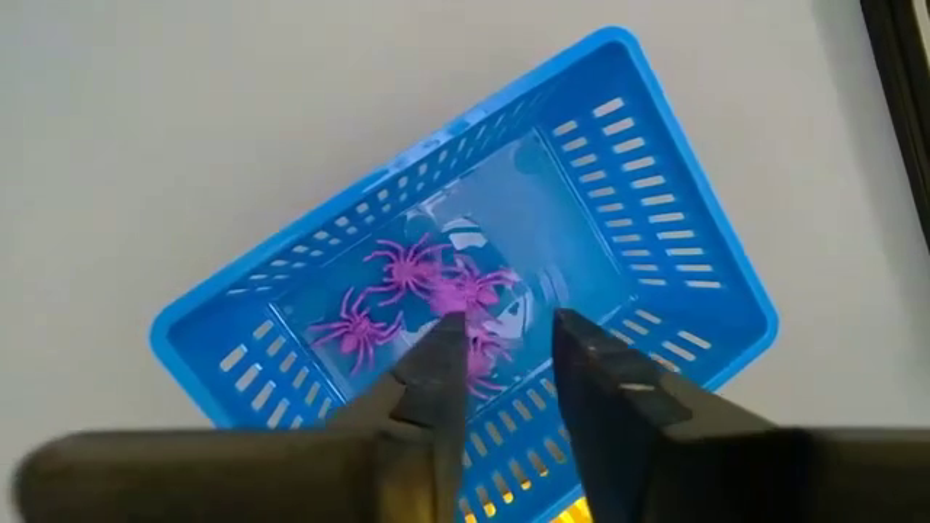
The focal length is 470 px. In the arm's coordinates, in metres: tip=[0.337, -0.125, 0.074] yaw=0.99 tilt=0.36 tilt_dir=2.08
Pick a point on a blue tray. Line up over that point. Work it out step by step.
Blue tray: pixel (611, 173)
Spot straight below the gripper: (454, 299)
Gap right in the image ≈ 0.054 m
Gap up in the image ≈ 0.047 m
Image right, in the arm's axes = (cos(yaw), sin(yaw)) = (cos(0.99), sin(0.99)) = (0.549, 0.836)
Image up, in the arm's axes = (-sin(yaw), cos(yaw)) = (-0.836, 0.549)
Move = gap right × image right + gap up × image up = 0.054 × (0.549, 0.836) + 0.047 × (-0.836, 0.549) = (-0.010, 0.071) m
New position = tip + move = (0.337, -0.125) + (-0.010, 0.071) = (0.327, -0.054) m
Length of the move = √((-0.010)² + 0.071²) = 0.072 m
Already lined up (within 0.02 m)? 0.072 ≥ 0.02, so no
